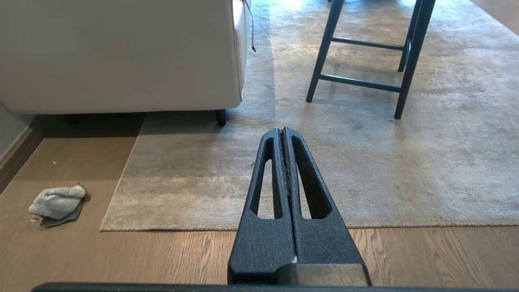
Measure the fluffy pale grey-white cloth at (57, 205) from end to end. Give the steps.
Physical span ≈ 9.7 cm
Edge pixels: (55, 188), (59, 218)
Span in the image = √((59 − 55)² + (218 − 188)²) = 30 px
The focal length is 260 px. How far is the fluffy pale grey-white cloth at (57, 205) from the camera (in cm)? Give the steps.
Depth = focal length × physical span / span in the image = 260 × 9.7 / 30 = 84.1 cm
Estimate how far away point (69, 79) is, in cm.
83.0
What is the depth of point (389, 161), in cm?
92.6
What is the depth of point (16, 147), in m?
0.961
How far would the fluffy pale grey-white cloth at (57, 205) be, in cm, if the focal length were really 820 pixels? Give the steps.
Depth = focal length × physical span / span in the image = 820 × 9.7 / 30 = 265.1 cm
